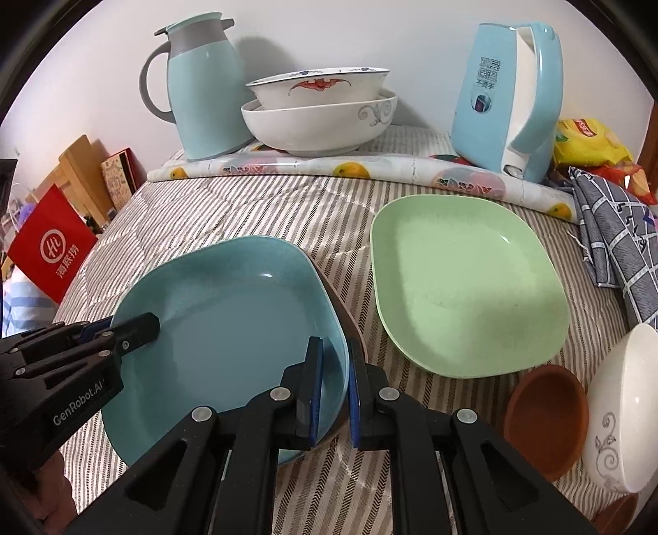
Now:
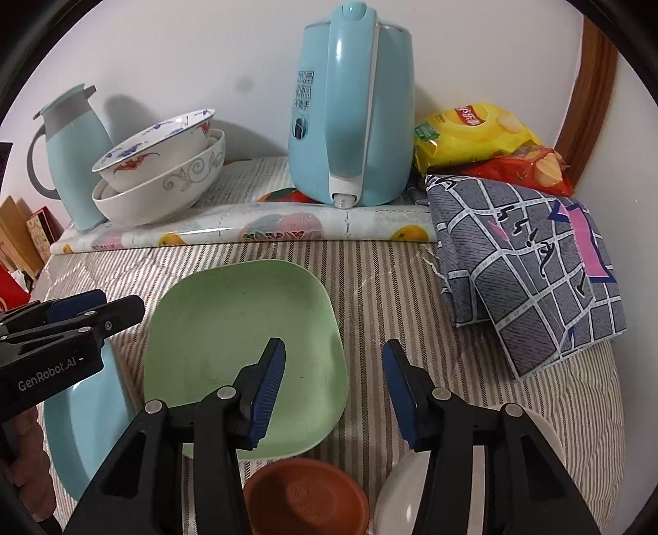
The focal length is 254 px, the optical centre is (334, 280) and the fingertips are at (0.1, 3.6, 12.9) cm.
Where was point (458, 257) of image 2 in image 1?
[599, 232]
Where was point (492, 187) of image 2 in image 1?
[610, 186]
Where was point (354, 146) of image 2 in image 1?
[544, 130]
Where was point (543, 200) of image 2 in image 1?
[640, 204]
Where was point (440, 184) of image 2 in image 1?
[583, 175]
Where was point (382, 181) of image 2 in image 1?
[536, 165]
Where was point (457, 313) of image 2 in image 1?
[599, 275]
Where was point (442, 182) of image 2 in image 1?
[584, 174]
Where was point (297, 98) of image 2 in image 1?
[480, 78]
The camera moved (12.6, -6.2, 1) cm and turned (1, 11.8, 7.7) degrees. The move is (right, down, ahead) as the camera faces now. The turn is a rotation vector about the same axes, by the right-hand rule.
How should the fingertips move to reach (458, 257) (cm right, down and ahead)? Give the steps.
In image 1: (599, 232)
Lens distortion: too large to triangulate
Depth ≈ 19.0 cm
Right of the camera ≈ 10.2 cm
Down from the camera ≈ -1.9 cm
From the fingertips = (right, down, depth) - fingertips = (10.2, -1.9, 19.0) - (0.1, 3.6, 12.9) = (10.1, -5.5, 6.1) cm
Would the fingertips close on that exact spot? no
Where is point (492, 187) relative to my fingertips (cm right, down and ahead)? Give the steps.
In image 1: (610, 186)
Lens distortion: too large to triangulate
Depth ≈ 19.2 cm
Right of the camera ≈ 14.7 cm
Down from the camera ≈ -8.6 cm
From the fingertips = (right, down, depth) - fingertips = (14.7, -8.6, 19.2) - (0.1, 3.6, 12.9) = (14.6, -12.2, 6.3) cm
Would the fingertips close on that exact spot? no
